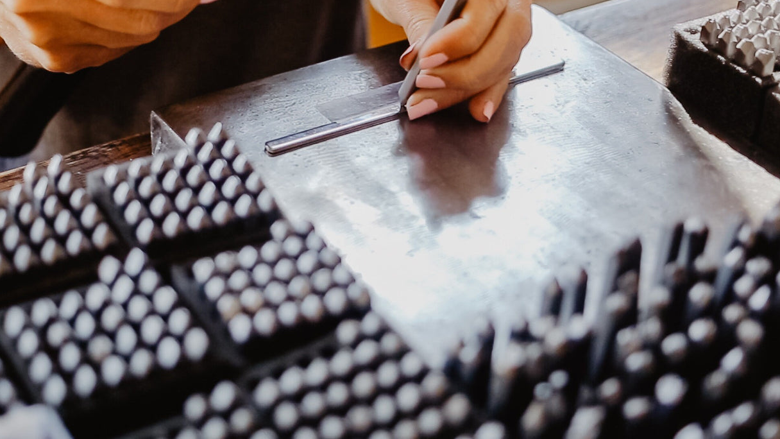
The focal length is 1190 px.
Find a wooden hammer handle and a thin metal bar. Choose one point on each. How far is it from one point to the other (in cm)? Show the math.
Wooden hammer handle: pixel (43, 86), depth ~ 61.6 cm
Thin metal bar: pixel (375, 117), depth ~ 56.8 cm
Offset in the image plane ~ 17.1 cm
Depth offset = 61.6 - 56.8 = 4.8 cm
Straight-line distance = sqrt(offset in the image plane**2 + depth offset**2) = sqrt(17.1**2 + 4.8**2) = 17.8 cm
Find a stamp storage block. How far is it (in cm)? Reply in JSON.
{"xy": [110, 349], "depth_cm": 41.3}
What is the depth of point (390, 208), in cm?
51.2
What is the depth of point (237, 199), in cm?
47.9
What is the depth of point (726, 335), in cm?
42.0
